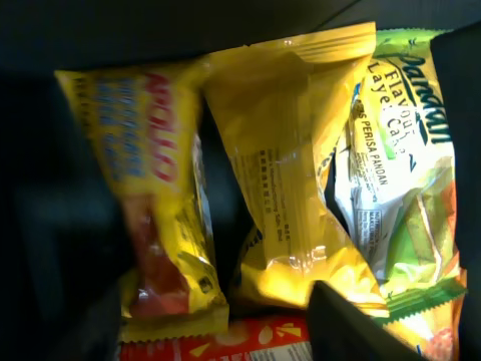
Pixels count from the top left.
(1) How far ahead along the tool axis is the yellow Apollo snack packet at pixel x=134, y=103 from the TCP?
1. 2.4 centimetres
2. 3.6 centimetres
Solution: 2.
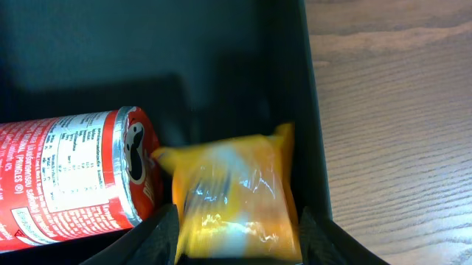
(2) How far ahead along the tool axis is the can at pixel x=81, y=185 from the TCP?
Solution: 0.7 centimetres
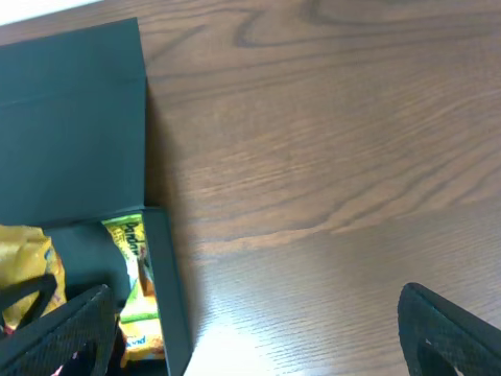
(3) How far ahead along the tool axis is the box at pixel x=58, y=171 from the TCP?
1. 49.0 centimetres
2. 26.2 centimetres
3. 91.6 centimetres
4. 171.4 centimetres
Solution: 2.
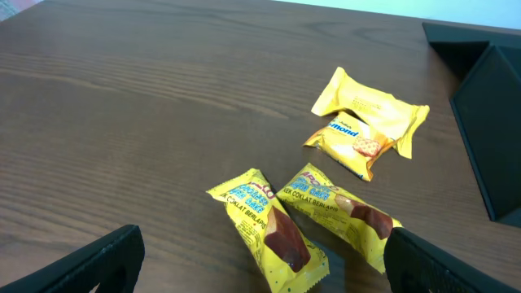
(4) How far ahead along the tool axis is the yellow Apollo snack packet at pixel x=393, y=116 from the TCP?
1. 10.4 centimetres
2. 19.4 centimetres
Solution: 2.
